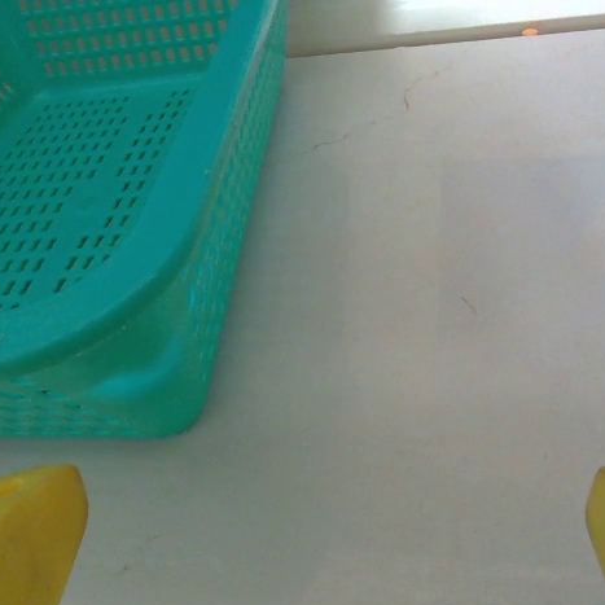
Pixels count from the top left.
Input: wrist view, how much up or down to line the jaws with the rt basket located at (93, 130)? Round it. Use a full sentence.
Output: Viewed through the wrist-mounted camera, the rt basket located at (93, 130) is displaced vertically from the gripper's boresight by 0.03 m up.
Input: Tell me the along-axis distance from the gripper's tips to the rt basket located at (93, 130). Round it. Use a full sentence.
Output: Depth-wise, along the approach, the rt basket located at (93, 130) lies in front of the fingers by 0.28 m.
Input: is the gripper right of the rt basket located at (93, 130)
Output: yes
